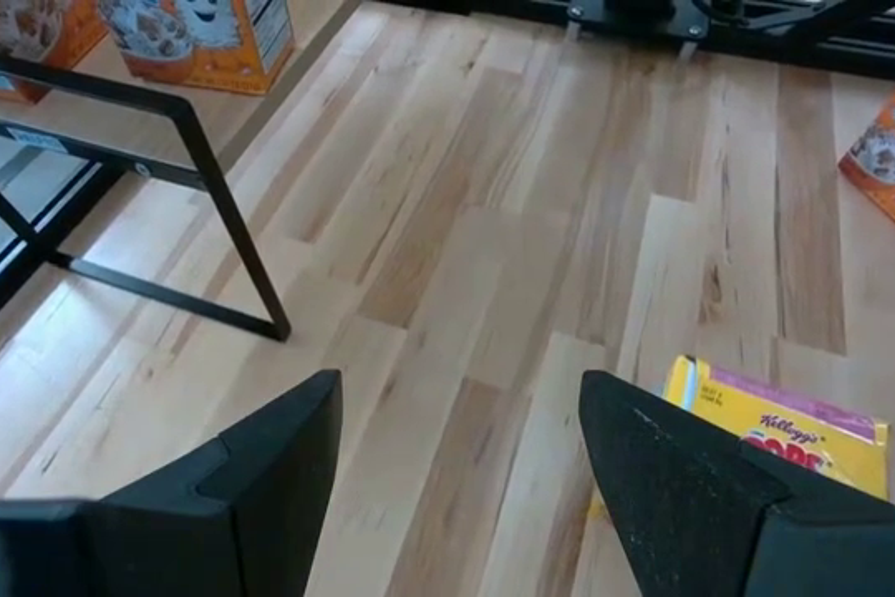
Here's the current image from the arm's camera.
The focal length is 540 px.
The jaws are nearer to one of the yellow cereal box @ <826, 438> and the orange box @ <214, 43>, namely the yellow cereal box.
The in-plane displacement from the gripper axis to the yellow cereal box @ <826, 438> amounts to 12.8 cm to the right and 4.9 cm down.
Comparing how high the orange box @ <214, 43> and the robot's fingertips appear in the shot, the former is higher.
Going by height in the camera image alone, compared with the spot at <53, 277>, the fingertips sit lower.
